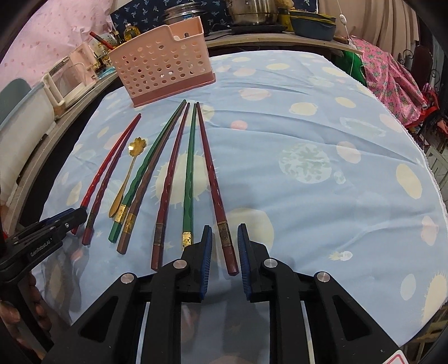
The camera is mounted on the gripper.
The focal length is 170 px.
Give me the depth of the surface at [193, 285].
6.7 centimetres

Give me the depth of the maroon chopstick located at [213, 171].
16.3 centimetres

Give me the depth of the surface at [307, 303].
6.3 centimetres

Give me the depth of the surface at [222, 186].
15.3 centimetres

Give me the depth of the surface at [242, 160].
16.5 centimetres

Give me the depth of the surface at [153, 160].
18.8 centimetres

